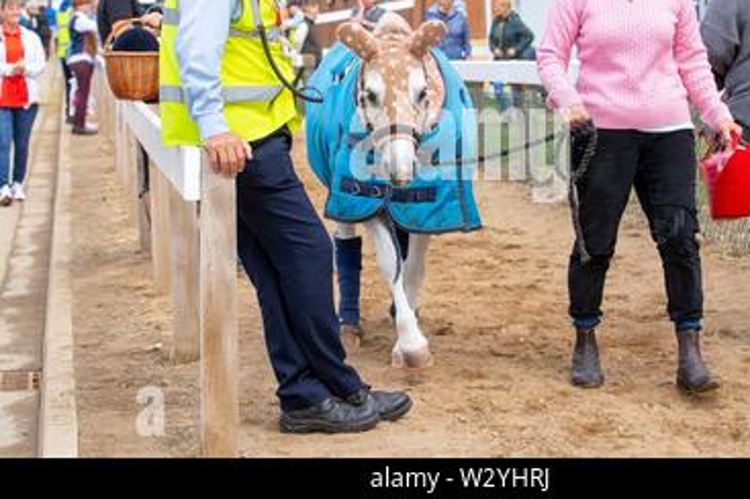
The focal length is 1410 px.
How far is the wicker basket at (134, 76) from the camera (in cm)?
676.6
